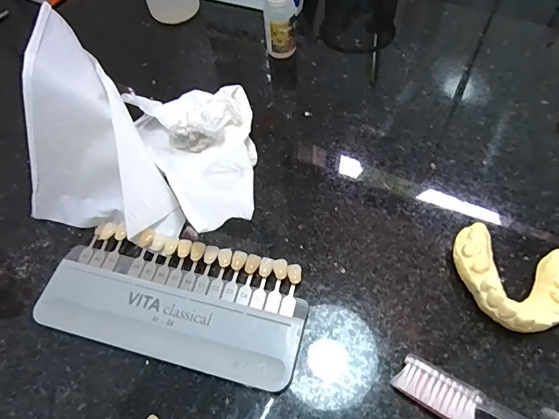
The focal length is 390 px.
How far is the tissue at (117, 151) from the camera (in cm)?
24.4
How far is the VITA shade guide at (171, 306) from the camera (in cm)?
22.0
